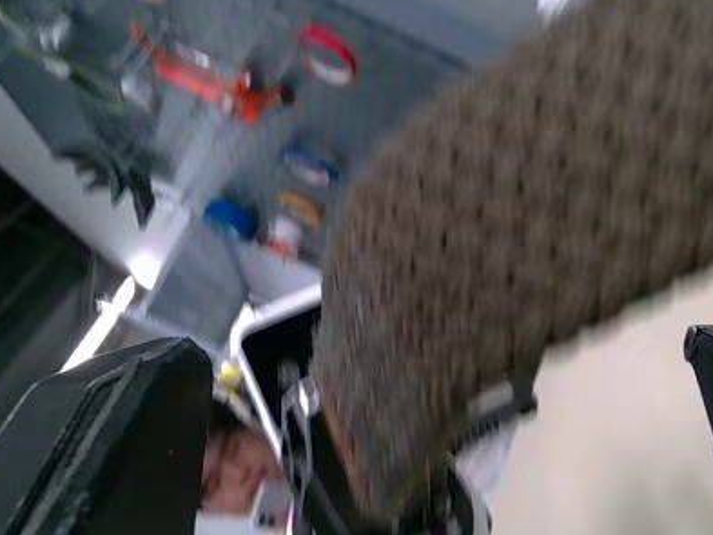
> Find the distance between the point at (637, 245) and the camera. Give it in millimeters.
72 mm.
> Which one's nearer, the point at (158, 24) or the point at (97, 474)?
The point at (97, 474).
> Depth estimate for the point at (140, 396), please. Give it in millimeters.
73 mm.
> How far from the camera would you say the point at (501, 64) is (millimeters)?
82 mm.
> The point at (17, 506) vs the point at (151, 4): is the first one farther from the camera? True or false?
False.
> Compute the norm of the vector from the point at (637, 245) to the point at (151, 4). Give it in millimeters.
1053 mm.
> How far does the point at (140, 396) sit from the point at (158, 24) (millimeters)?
1063 mm.
